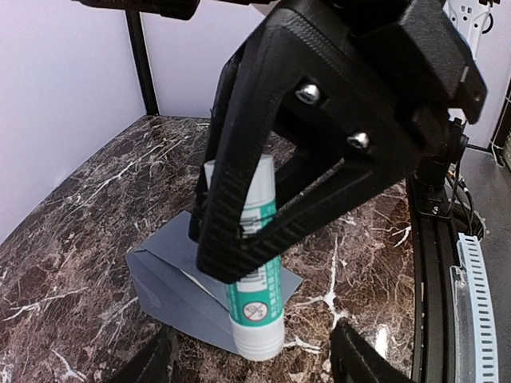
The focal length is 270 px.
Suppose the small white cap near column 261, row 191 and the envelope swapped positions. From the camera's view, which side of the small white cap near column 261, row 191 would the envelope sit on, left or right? right
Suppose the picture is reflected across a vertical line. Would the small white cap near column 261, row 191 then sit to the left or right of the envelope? left
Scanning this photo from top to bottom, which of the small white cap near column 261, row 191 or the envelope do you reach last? the envelope
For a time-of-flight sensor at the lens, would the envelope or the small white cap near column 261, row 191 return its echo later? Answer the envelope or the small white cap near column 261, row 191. the envelope
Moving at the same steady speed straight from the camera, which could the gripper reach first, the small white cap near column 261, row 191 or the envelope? the small white cap
